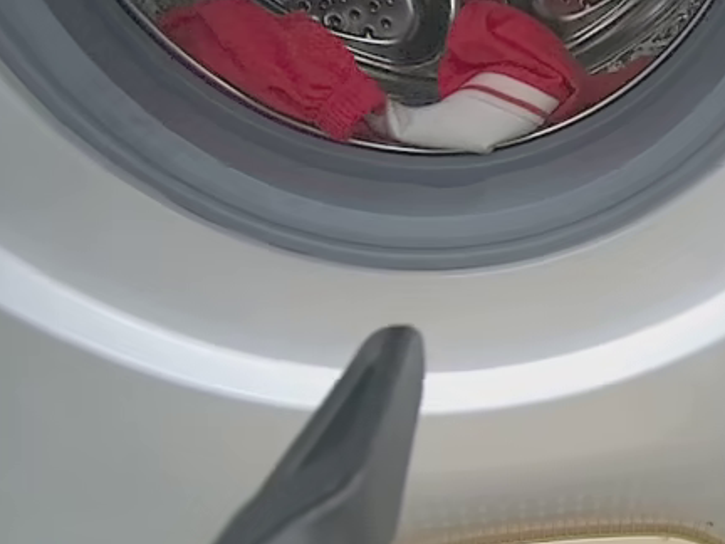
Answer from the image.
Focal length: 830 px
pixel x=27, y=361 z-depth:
15.1in.
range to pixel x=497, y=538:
16.6in.
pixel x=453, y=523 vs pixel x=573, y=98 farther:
Pixel x=453, y=523.
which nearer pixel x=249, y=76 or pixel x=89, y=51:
Pixel x=89, y=51.
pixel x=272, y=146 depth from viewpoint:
14.2in.
